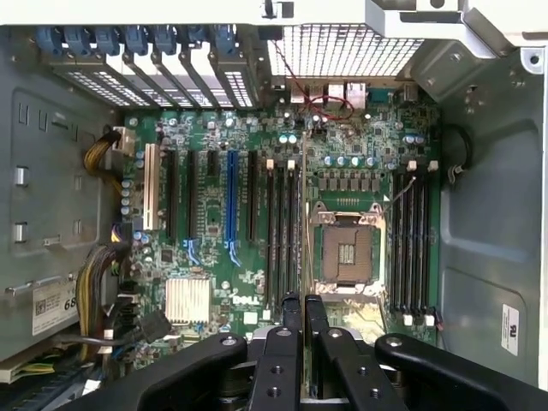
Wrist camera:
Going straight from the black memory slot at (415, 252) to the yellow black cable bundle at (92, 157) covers 30.6 cm.
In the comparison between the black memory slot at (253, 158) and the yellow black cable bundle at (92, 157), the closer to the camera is the yellow black cable bundle.
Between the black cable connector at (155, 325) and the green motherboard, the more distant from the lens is the green motherboard.
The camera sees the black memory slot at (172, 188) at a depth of 33.9 cm.
